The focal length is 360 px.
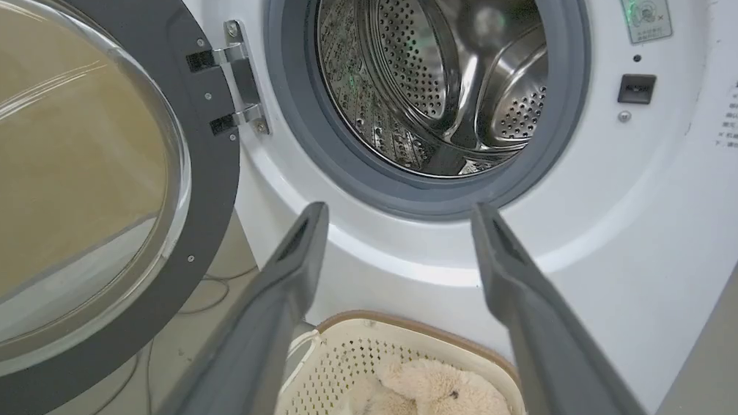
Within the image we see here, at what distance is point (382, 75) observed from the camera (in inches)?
28.68

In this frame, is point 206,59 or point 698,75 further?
point 206,59

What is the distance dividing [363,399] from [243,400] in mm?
526

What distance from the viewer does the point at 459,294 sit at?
437mm

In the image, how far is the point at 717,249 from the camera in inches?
10.28

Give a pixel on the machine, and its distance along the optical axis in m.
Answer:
(658, 226), 0.276 m

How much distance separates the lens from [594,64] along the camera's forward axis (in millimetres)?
257

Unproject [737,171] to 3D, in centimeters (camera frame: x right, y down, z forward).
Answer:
(25.8, -2.4, 22.7)

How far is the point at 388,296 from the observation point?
0.511 m

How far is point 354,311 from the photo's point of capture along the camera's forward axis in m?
0.533

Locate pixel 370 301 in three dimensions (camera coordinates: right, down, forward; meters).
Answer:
(0.002, 0.140, 0.543)

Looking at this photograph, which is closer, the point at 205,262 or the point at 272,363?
the point at 272,363

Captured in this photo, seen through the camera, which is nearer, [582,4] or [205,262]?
[582,4]

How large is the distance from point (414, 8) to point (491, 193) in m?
0.459

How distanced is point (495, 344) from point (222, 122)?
1.428 feet

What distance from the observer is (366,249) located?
501 mm

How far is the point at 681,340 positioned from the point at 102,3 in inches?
23.97

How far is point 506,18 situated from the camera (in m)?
0.599
